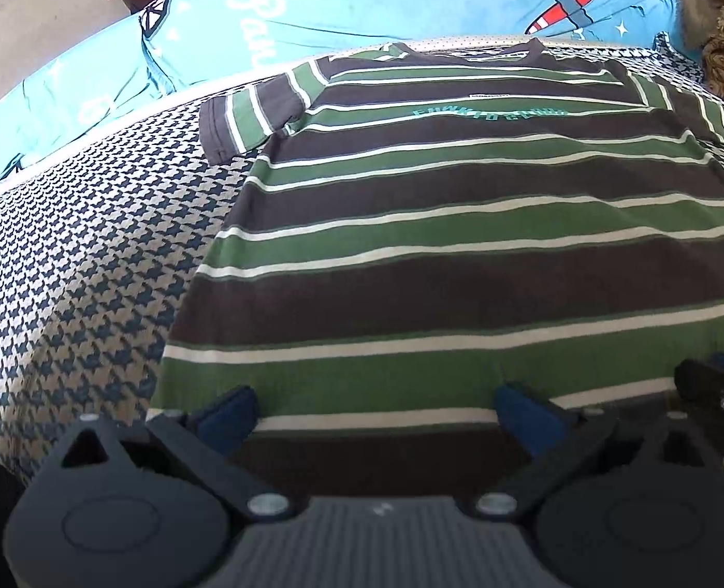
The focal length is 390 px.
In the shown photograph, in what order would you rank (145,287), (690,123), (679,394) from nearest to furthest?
(679,394)
(145,287)
(690,123)

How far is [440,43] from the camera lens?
1.445 feet

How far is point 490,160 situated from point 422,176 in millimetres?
49

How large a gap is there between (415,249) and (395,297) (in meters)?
0.03

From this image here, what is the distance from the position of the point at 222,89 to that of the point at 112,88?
0.20 meters

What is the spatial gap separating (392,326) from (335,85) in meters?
0.30

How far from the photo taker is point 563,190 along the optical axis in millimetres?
204

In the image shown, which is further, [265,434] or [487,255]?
[487,255]

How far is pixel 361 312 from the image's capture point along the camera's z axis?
0.558ft

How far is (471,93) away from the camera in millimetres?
318

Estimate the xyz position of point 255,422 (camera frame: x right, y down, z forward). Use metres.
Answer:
(-0.041, 0.049, 0.137)

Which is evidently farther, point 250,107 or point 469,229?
point 250,107

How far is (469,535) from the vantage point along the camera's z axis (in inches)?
1.98

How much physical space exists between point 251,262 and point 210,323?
0.143 ft

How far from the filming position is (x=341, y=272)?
189mm

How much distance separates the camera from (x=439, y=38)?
1.455 feet

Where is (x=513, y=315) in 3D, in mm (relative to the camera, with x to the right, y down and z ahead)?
(64, 9, 156)

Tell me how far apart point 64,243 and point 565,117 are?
1.543ft

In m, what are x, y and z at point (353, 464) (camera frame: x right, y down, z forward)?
(-0.004, 0.061, 0.129)

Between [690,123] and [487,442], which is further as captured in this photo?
[690,123]

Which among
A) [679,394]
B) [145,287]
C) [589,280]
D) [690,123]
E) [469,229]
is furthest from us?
[690,123]

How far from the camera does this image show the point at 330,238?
8.18 inches

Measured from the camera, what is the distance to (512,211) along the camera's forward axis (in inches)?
7.82
